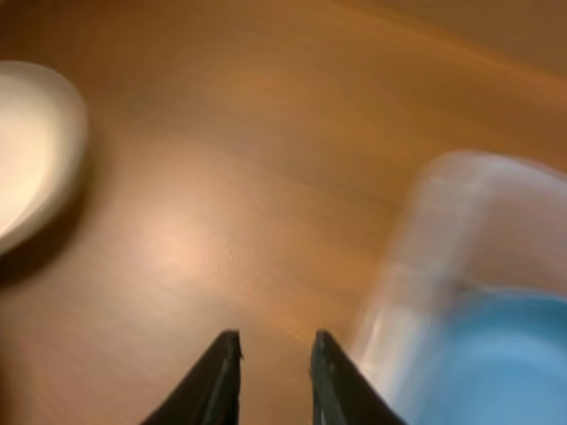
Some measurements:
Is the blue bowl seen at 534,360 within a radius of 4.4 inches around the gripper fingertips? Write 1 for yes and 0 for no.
0
